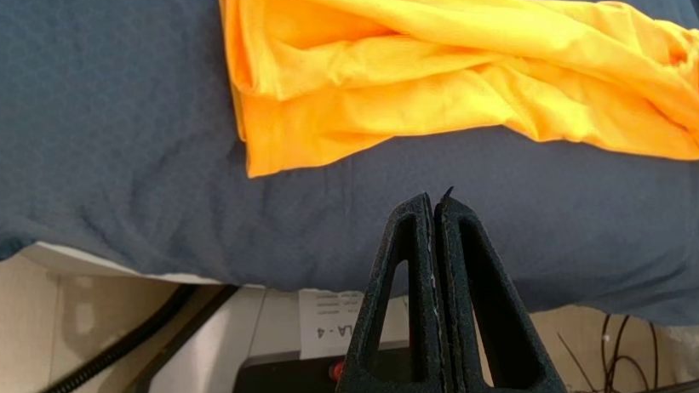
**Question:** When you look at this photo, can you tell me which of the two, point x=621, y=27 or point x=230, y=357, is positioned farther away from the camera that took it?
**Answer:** point x=230, y=357

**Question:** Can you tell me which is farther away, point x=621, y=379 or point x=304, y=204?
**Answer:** point x=621, y=379

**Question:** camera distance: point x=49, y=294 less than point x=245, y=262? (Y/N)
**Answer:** N

